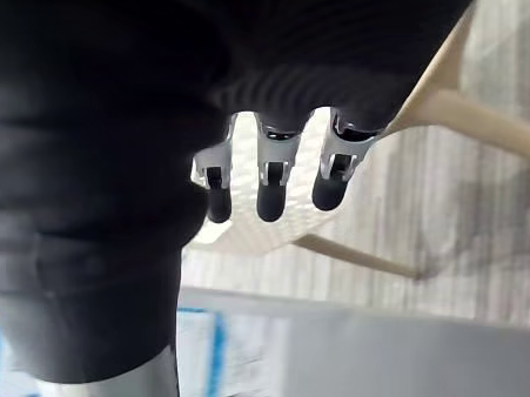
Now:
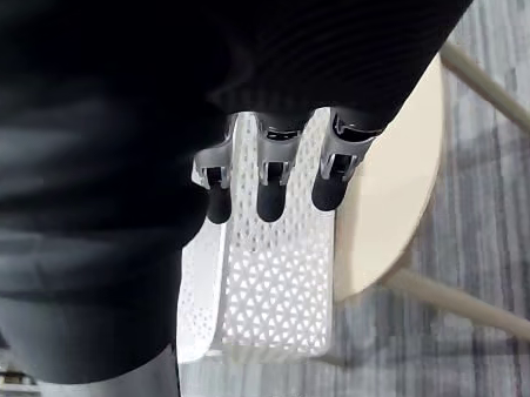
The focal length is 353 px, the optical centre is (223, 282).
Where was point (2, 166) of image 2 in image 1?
on the gripper
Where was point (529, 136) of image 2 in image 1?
out of view
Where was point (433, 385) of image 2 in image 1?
[522, 288]
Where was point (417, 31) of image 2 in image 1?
on the gripper
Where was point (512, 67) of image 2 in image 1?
out of view
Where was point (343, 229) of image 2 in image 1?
hidden
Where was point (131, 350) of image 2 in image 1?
on the gripper
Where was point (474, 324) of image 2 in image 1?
out of view
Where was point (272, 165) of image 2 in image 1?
on the gripper
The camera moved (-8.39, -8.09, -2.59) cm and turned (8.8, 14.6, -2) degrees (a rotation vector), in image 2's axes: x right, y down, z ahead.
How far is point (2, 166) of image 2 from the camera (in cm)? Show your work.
Same point in image 1: it moves with the camera, so can't triangulate
Depth ≈ 4.5 cm
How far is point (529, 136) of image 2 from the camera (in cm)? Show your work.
Same point in image 1: out of view, so can't triangulate
Depth ≈ 60.9 cm
